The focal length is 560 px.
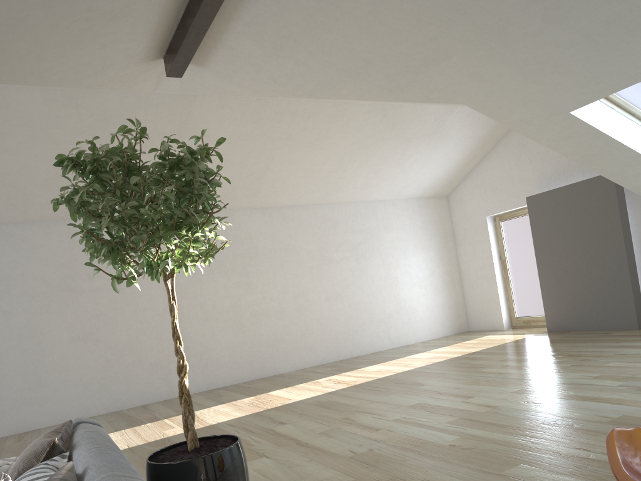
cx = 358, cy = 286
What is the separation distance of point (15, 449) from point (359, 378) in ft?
13.3

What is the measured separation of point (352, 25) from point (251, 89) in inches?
64.9

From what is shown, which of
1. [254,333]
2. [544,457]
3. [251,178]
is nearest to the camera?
[544,457]

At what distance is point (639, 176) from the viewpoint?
623 cm

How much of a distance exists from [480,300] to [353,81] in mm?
6469

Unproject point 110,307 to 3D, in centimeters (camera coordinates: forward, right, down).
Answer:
(795, -356, 30)

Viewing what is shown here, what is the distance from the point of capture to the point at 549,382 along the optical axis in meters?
5.25

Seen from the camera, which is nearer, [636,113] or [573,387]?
[573,387]

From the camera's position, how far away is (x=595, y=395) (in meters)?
4.52

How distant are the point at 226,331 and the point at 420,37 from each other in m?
5.68

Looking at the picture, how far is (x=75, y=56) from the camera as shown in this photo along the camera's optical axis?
440 centimetres

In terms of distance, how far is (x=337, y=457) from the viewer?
3.93m

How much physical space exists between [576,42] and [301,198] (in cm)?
581

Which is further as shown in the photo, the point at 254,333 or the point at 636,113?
the point at 254,333

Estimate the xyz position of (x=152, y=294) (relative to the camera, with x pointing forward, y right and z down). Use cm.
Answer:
(825, -307, 11)

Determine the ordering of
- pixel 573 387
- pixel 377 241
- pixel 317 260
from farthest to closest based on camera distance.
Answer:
pixel 377 241
pixel 317 260
pixel 573 387

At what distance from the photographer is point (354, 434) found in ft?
14.7

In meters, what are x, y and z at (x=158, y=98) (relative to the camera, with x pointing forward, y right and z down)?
(6.30, -2.27, -2.14)

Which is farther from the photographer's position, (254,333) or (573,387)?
(254,333)

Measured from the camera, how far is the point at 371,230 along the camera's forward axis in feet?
33.8

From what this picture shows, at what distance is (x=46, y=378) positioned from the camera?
7478mm

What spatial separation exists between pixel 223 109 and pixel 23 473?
5.49 meters

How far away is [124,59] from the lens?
4930 mm
